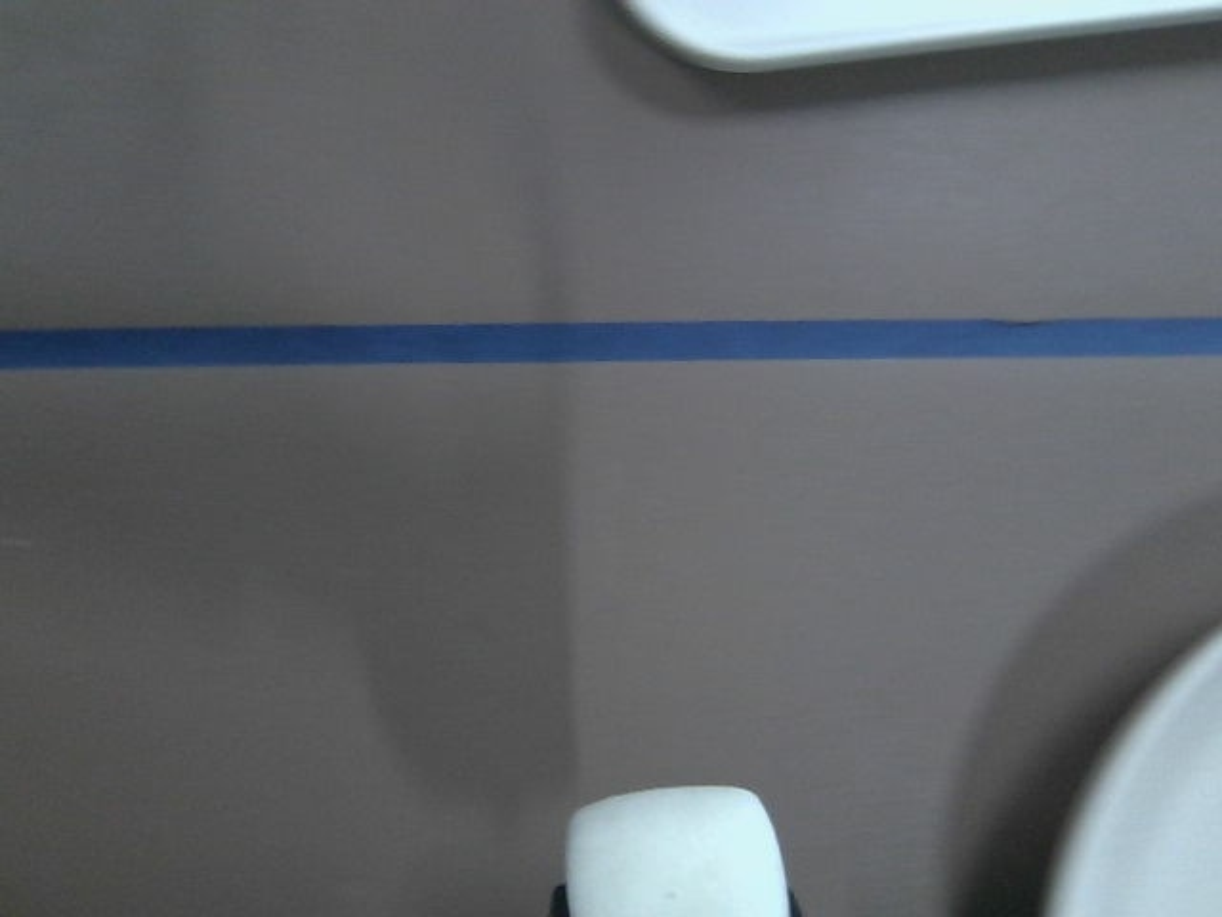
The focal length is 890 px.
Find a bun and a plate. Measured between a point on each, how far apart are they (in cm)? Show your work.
Bun: pixel (678, 851), depth ≈ 13.4 cm
Plate: pixel (1167, 810), depth ≈ 21.9 cm
Gap in the image plane ≈ 13.1 cm
Depth gap = 21.9 − 13.4 = 8.5 cm
Straight-line distance = √(gap in the image plane² + depth gap²) = √(13.1² + 8.5²) = 15.6 cm
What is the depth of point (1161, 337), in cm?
23.1
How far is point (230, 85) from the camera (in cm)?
22.1
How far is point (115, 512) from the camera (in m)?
0.221
